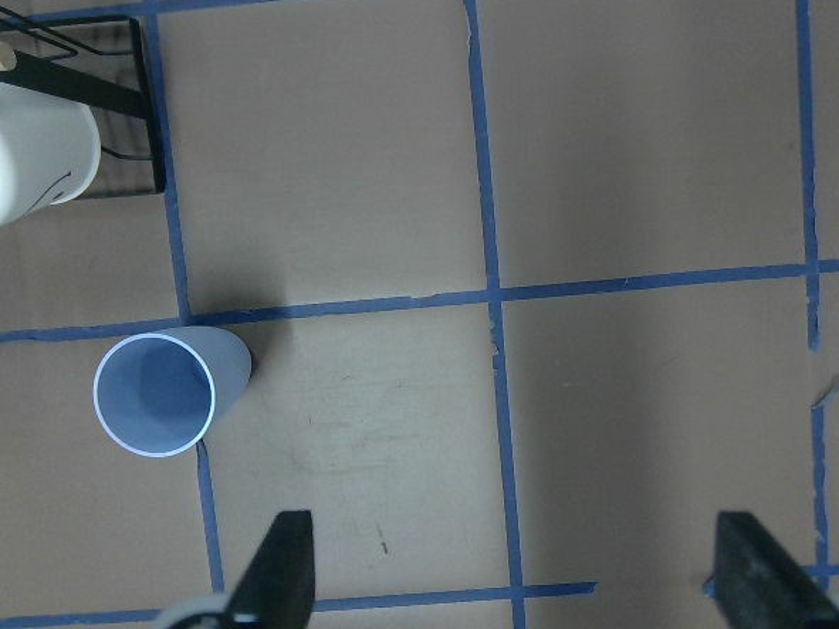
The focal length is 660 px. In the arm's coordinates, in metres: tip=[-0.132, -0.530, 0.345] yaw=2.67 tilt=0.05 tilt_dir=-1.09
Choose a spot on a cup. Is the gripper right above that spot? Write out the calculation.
Cup: at (165, 384)
Where the gripper would land: (492, 329)
Offset right in the picture: about -0.246 m
Offset up in the picture: about -0.035 m
Picture right, in the arm's axes = (cos(yaw), sin(yaw)) = (cos(2.67), sin(2.67)) = (-0.891, 0.454)
Picture up, in the arm's axes = (-sin(yaw), cos(yaw)) = (-0.454, -0.891)
Move = offset right * picture right + offset up * picture up = -0.246 * (-0.891, 0.454) + (-0.035) * (-0.454, -0.891) = (0.235, -0.080) m
Goal = tip + move = (-0.132, -0.530) + (0.235, -0.080) = (0.103, -0.610) m
Distance to move = sqrt(0.235^2 + (-0.080)^2) = 0.248 m
Lined up (within 0.02 m)? 0.248 >= 0.02, so no
